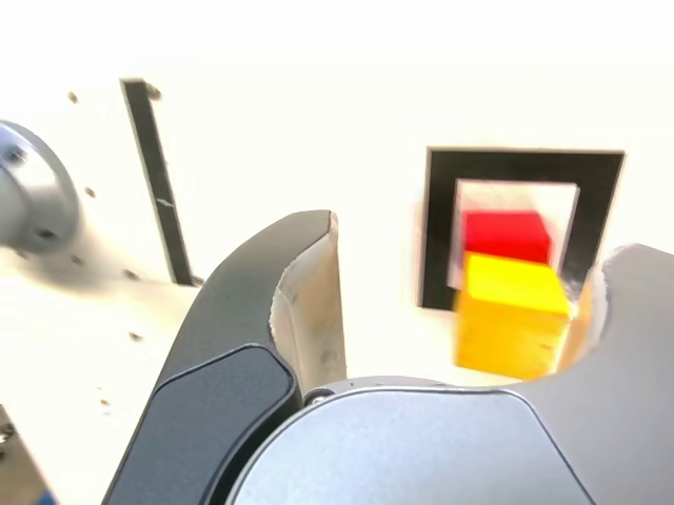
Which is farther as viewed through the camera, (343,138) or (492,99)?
(343,138)

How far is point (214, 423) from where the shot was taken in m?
0.062

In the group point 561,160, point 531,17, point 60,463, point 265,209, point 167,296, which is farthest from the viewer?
point 60,463

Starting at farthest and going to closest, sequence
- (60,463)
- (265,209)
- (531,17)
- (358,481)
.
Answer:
(60,463) → (265,209) → (531,17) → (358,481)

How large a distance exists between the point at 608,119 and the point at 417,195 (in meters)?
0.101

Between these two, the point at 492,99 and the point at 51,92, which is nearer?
the point at 492,99

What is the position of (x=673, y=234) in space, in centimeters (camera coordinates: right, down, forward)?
(18.2, -1.0, 21.8)

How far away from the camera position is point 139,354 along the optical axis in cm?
37.6

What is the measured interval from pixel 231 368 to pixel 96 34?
268 millimetres

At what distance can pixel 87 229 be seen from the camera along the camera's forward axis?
322mm

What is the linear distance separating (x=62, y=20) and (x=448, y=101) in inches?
9.36

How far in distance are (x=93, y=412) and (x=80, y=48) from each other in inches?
14.56

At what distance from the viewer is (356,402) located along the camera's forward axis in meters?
0.059

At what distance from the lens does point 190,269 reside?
0.314 m

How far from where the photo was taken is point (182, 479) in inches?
2.21

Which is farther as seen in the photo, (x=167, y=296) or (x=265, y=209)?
(x=167, y=296)

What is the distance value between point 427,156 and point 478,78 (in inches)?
1.85

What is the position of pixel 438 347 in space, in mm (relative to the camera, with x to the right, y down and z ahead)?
(74, 67, 289)

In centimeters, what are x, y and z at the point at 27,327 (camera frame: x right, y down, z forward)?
(-30.3, 7.4, 40.2)

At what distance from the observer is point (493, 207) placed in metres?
0.236

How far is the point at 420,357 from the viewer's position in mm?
297

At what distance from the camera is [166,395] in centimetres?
6.8

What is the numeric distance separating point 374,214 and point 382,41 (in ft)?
0.316
